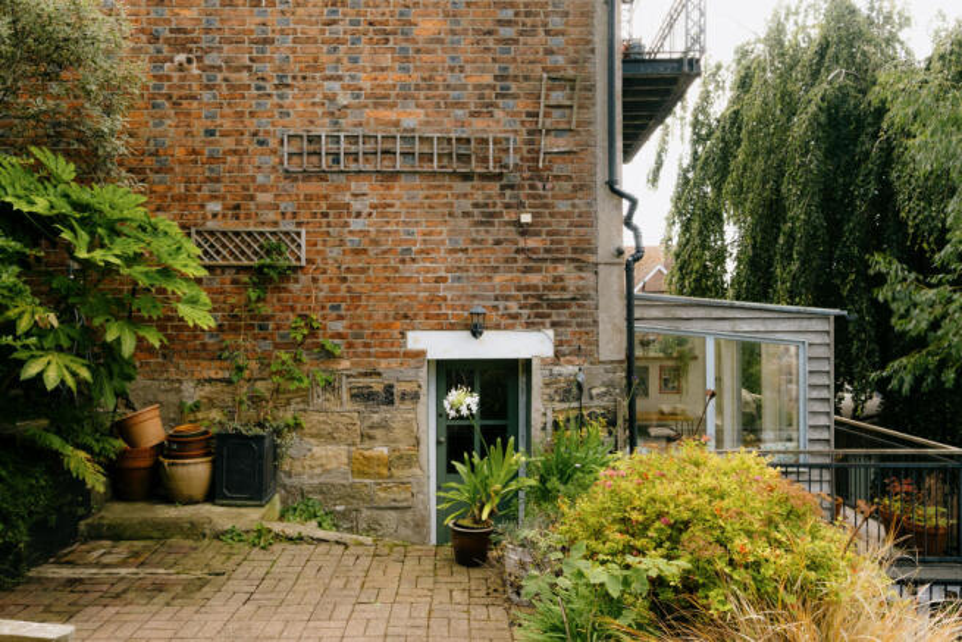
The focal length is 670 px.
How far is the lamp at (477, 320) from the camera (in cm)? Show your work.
Edge pixels: (477, 305), (477, 339)
Real size ≈ 26.1 cm
Apparent size = 339 − 305 = 34 px
Depth = focal length × real size / apparent size = 670 × 26.1 / 34 = 514.3 cm
